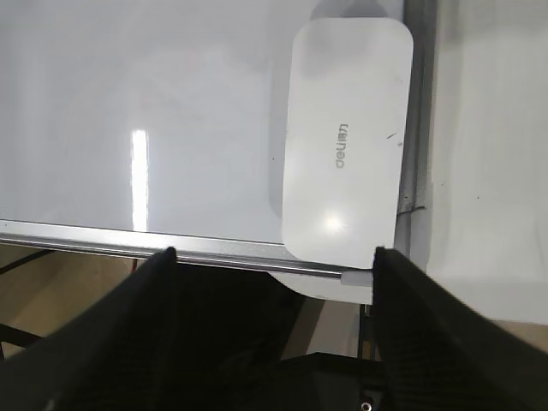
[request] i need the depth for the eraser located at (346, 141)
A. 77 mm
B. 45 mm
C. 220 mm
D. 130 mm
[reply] C
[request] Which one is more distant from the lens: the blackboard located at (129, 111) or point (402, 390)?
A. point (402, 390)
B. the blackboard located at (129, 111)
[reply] B
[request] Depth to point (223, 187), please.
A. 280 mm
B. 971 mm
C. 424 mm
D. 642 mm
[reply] A
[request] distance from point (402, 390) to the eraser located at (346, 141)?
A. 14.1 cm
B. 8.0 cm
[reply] A
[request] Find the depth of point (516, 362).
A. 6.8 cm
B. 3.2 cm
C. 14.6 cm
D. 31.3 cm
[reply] A
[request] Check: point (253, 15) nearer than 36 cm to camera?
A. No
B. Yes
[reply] B
